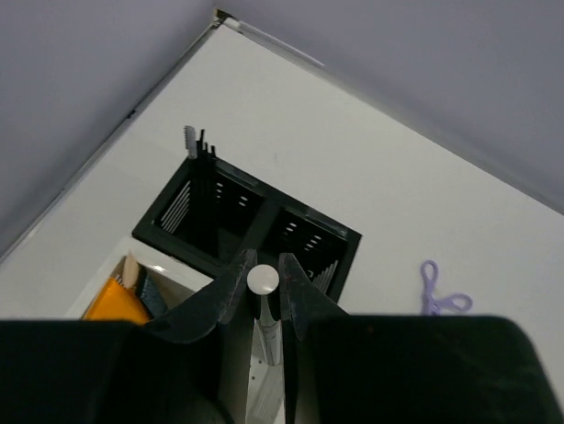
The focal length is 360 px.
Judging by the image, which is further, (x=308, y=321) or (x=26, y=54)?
(x=26, y=54)

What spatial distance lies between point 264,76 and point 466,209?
1.266 feet

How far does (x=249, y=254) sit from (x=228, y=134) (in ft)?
1.32

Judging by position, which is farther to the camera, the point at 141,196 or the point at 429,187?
the point at 429,187

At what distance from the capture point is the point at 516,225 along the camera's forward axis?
1.896 ft

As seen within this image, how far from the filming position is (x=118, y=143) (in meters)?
0.47

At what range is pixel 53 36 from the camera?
0.34 meters

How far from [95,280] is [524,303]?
1.839ft

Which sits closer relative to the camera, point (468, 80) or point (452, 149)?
point (468, 80)

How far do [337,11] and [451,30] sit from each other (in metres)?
0.17

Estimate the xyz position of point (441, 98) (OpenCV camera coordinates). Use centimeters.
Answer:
(26.4, -18.7, 59.4)

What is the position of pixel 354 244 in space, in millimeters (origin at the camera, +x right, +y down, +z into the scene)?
(69, 31, 344)

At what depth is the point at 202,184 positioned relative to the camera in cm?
33.8

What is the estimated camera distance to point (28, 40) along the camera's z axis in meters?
0.32

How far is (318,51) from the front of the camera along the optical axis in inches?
24.70

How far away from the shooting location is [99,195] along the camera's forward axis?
43.5 cm

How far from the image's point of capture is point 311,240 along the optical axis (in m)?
0.37

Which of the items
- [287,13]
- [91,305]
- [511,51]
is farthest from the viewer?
[287,13]

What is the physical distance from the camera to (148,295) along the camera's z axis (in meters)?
0.28

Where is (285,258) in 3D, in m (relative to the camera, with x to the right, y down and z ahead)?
(0.001, 0.017, 0.134)

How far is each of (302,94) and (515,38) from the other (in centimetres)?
30.0

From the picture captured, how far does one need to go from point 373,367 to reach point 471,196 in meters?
0.63

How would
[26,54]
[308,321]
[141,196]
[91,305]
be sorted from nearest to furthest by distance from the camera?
[308,321], [91,305], [26,54], [141,196]
